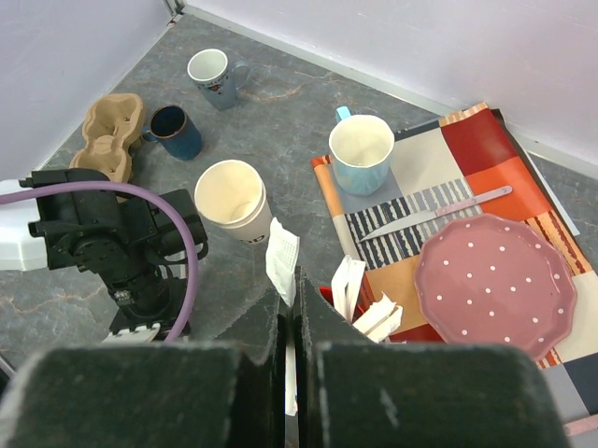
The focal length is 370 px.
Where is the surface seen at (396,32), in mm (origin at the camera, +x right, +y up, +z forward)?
(153, 298, 560)

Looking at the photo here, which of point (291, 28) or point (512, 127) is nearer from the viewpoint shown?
point (512, 127)

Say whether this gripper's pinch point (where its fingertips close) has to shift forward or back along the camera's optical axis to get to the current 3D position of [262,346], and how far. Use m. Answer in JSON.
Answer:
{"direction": "back", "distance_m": 0.075}

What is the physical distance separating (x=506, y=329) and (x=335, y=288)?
268 mm

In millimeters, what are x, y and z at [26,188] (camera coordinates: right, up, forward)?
(-222, 30, 296)

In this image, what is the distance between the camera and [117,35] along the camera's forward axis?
30.12 inches

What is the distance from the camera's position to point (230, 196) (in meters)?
0.529

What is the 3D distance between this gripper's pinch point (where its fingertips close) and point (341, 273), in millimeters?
196

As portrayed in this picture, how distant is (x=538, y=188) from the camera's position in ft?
1.712

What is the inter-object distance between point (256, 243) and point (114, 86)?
1.602 feet

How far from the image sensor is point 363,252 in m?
0.531

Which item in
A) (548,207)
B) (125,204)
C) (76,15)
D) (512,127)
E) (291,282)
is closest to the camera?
(291,282)

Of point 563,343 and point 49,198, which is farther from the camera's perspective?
point 563,343

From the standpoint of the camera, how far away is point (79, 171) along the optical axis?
335 mm

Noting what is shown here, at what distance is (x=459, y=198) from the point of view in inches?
21.29

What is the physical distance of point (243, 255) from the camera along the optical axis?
56.3 cm

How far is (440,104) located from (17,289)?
2.540 ft

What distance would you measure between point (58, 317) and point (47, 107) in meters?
0.425

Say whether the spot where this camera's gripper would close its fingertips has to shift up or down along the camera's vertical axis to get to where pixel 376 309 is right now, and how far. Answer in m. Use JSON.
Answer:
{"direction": "down", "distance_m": 0.048}

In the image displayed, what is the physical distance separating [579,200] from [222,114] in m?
0.586

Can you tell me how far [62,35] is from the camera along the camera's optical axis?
2.224 ft

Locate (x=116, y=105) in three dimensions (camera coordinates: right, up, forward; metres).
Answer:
(-0.326, 0.216, 0.653)

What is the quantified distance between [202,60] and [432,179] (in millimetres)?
424

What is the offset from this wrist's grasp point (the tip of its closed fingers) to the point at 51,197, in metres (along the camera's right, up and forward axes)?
(-0.204, 0.044, 0.155)

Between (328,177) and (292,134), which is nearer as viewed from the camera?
(328,177)

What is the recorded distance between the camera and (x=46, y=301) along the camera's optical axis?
1.921 feet

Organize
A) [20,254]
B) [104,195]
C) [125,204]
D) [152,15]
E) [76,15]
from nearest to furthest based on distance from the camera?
1. [20,254]
2. [104,195]
3. [125,204]
4. [76,15]
5. [152,15]
